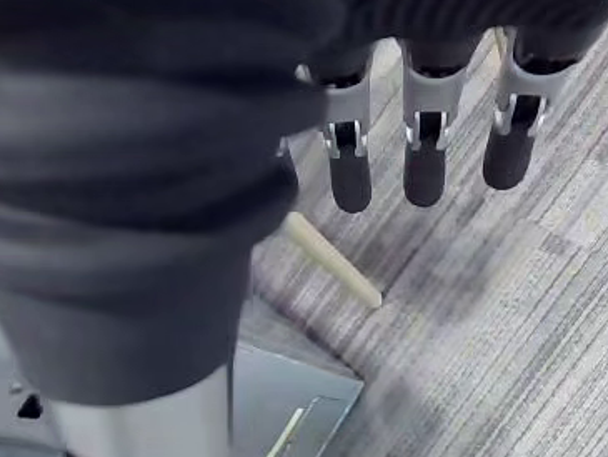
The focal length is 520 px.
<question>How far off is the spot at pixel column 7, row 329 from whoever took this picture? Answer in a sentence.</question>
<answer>That's 2.6 inches.</answer>
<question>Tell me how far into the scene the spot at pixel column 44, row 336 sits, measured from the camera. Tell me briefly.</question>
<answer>Roughly 2.5 inches from the viewpoint.</answer>
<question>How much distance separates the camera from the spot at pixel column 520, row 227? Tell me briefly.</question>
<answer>25.1 inches from the camera.</answer>
